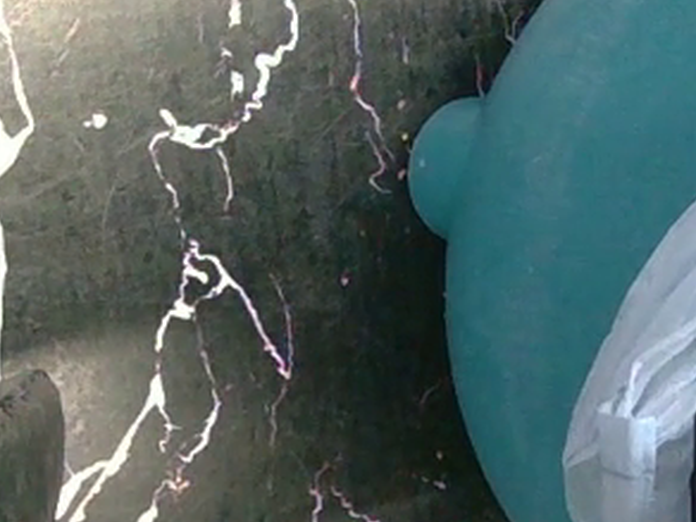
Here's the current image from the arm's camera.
<question>How far is the point at <234, 117> from the point at <70, 225> in cm?</question>
<answer>4.3</answer>
<question>Depth estimate for the point at <239, 206>, please. (Unit: cm)</question>
<answer>23.2</answer>
<question>What's the as-the-crow-flies distance from the point at <361, 84> to the point at <122, 489> in cm?</question>
<answer>10.7</answer>
<question>Give the depth of the point at <237, 82> relative to the camera. (Unit: cm)</question>
<answer>22.7</answer>
<question>Of the point at <234, 117> and the point at <20, 454>, which lies nearer to the camera?</question>
<answer>point at <20, 454></answer>
<question>Could you estimate how far the point at <122, 489> is from the camera in cm?</question>
<answer>22.9</answer>
<question>What's the depth to the point at <361, 84> in cm?</question>
<answer>24.3</answer>
